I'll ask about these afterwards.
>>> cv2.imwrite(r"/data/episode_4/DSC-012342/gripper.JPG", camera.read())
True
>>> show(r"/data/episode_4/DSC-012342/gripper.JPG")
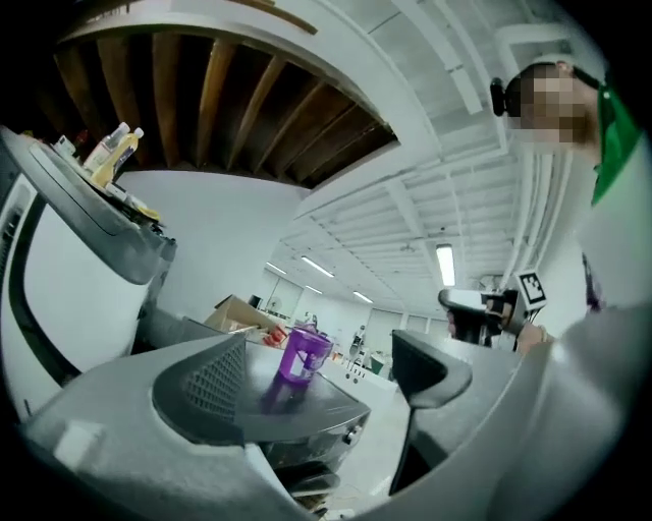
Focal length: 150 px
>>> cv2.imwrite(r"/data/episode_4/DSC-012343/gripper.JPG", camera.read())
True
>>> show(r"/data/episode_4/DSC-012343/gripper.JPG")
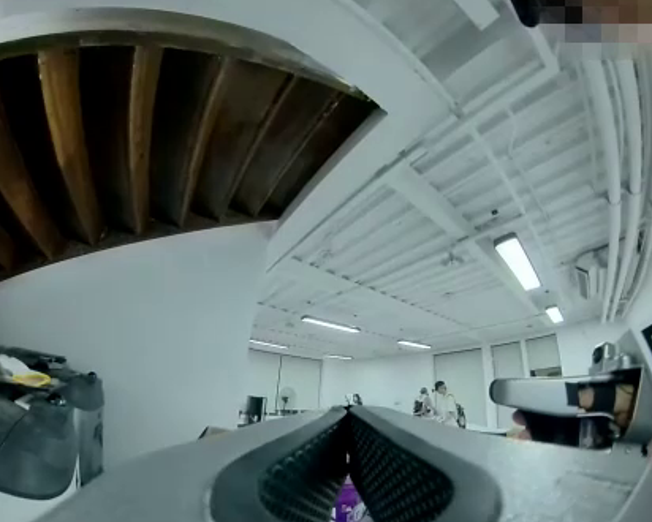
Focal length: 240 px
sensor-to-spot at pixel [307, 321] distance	4.53 m
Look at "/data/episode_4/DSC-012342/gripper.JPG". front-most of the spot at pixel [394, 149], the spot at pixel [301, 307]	the spot at pixel [394, 149]
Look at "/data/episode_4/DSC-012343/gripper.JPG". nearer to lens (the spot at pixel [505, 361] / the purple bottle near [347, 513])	the purple bottle near [347, 513]
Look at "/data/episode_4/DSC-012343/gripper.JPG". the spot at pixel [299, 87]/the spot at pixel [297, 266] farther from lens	the spot at pixel [297, 266]
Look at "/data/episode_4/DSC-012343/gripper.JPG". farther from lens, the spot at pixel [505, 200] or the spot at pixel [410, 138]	the spot at pixel [505, 200]
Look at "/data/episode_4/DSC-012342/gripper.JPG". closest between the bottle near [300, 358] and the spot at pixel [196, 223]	the bottle near [300, 358]
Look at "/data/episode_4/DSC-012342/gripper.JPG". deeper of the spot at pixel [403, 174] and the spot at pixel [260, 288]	the spot at pixel [260, 288]
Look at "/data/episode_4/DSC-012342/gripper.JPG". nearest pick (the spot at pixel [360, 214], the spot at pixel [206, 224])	the spot at pixel [206, 224]
